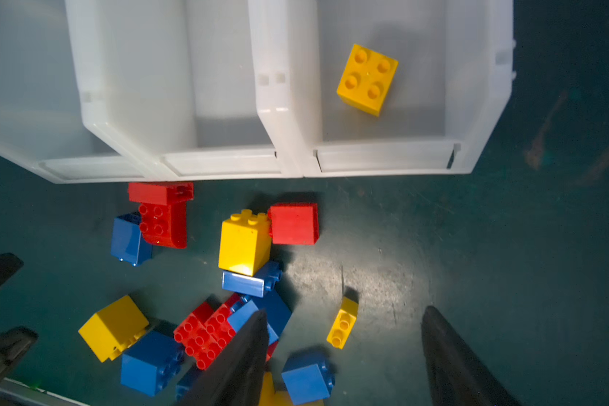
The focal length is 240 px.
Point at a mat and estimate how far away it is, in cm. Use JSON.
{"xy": [554, 246], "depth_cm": 19.4}
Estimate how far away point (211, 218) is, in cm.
23.9
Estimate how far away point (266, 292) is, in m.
0.211
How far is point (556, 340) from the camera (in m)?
0.202
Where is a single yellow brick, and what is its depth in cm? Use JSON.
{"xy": [367, 81], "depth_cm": 16.1}
